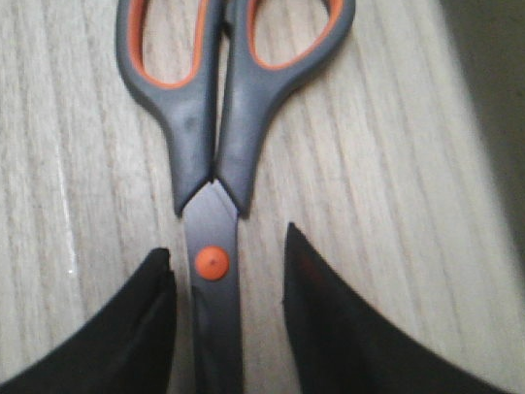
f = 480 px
1. Does the gripper's pointing line miss the orange pivot rivet at (213,258) by more than 1.1 inches?
No
2. so is the scissors at (213,180) more than 1 inch from the fingertips in a straight line or what?
Yes
3. Would the fingertips stop short of being level with the orange pivot rivet at (213,258) if the gripper moved 0.51 inches the way it points?
Yes
